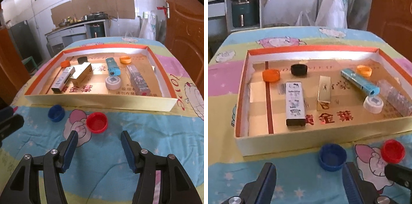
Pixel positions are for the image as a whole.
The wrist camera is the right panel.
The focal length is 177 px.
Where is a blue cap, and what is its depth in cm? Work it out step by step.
Pixel: (332, 156)
Edge pixels: (318, 157), (346, 157)
Size in the image = 346 − 318 = 28 px
Actual size ≈ 3.1 cm
Distance = focal length × actual size ÷ size in the image = 177 × 3.1 ÷ 28 = 19.6 cm
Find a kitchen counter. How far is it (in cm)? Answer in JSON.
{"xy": [211, 3], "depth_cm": 114.1}
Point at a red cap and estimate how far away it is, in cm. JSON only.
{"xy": [393, 150], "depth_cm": 20.0}
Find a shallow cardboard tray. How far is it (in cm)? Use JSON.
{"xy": [335, 136], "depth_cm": 19.7}
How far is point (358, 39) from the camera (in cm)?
51.7
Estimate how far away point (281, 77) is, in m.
0.30
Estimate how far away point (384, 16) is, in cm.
82.2
